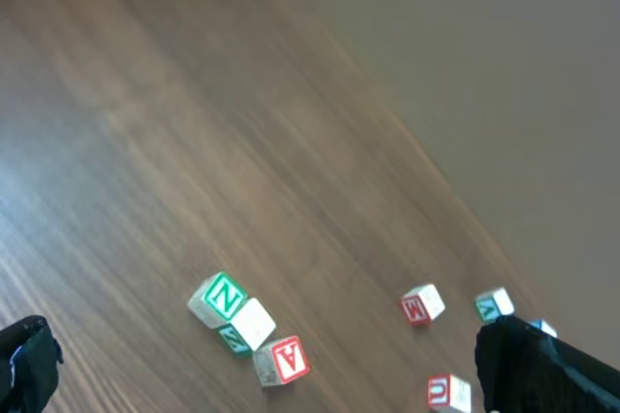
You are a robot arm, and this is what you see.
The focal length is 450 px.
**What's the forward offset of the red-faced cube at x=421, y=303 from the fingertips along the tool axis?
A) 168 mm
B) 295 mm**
B

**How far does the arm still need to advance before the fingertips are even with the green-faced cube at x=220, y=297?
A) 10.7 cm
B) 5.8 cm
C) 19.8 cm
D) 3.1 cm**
C

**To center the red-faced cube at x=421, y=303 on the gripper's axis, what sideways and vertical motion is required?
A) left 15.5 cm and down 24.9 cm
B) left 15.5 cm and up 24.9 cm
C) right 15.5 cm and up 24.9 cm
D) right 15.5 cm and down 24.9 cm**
D

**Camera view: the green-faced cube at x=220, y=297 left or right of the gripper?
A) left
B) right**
A

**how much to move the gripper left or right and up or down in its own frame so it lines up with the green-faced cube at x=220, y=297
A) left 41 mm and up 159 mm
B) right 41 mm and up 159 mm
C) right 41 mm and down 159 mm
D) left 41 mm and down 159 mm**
D

